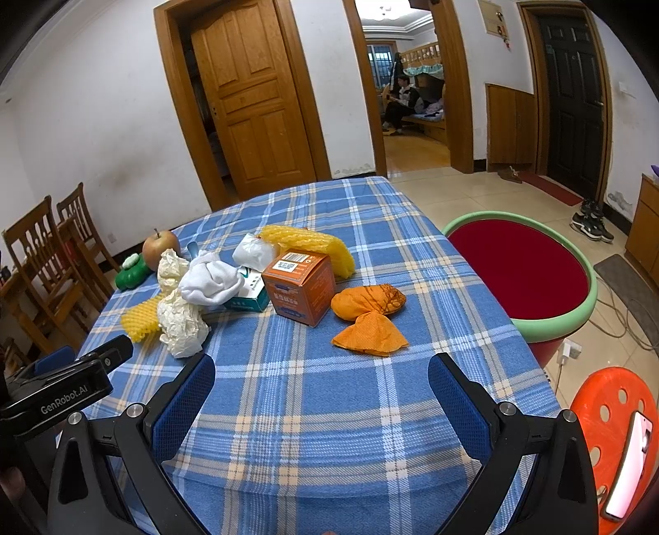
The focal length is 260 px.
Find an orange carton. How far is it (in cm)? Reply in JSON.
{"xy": [300, 287], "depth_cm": 19.2}
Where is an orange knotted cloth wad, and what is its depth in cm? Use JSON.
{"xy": [365, 305], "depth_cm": 20.1}
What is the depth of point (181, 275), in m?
0.241
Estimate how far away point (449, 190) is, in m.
1.681
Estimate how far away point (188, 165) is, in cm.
157.1
